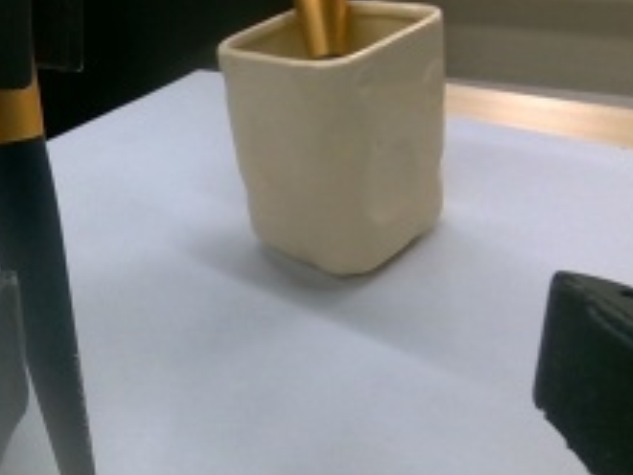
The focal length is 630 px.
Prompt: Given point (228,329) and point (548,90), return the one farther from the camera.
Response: Point (548,90)

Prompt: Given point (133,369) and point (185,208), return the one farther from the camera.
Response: Point (185,208)

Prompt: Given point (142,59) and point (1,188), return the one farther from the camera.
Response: Point (142,59)

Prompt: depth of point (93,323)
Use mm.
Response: 299 mm

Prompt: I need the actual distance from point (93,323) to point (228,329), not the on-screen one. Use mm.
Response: 72 mm

